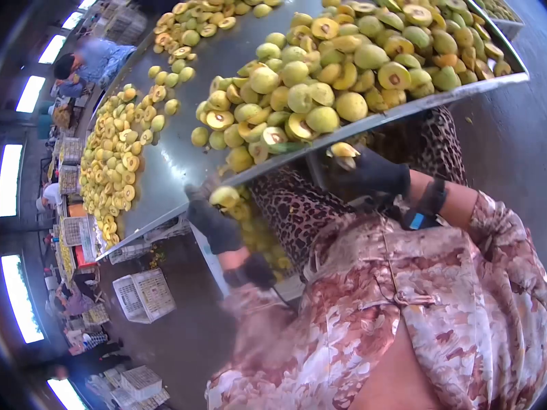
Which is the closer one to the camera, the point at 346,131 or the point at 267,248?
the point at 346,131

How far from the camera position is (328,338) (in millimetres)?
142

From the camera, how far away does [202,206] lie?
0.36m

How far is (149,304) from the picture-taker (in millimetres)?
1047

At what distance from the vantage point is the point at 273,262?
0.89 metres

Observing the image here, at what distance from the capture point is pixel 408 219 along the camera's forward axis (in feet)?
0.97

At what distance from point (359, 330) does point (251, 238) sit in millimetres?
744

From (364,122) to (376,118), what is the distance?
0.080 ft

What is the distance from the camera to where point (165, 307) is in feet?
3.73

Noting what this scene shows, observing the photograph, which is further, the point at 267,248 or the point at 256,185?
the point at 267,248

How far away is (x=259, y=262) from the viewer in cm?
36.3

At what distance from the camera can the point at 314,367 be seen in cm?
12.7

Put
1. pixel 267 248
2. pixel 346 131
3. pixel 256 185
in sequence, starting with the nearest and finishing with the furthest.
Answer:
pixel 346 131
pixel 256 185
pixel 267 248

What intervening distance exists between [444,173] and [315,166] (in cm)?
35.2

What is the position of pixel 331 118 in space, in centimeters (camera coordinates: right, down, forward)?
(10.9, -16.5, 36.6)

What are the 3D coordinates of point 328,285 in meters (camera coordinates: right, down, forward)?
(0.059, 0.088, 0.213)

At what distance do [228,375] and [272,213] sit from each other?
0.40 metres

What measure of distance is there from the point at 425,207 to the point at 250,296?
33.2cm

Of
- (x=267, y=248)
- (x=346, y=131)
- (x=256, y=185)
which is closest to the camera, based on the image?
(x=346, y=131)

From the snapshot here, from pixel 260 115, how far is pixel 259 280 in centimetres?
34.0

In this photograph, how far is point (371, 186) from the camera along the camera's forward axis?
0.31 metres

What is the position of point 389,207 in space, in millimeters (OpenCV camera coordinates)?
(280, 7, 457)
